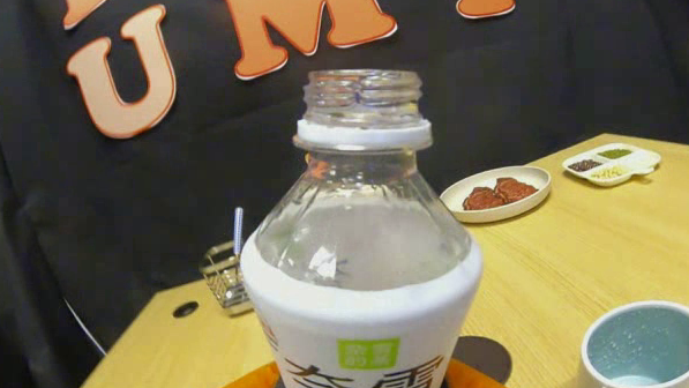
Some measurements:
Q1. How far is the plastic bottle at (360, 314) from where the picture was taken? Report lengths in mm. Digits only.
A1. 71

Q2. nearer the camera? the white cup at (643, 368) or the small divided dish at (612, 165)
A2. white cup

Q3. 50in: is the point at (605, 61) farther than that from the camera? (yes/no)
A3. no

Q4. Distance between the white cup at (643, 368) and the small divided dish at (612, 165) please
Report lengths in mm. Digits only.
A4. 461

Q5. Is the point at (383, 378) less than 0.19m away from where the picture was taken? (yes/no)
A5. yes

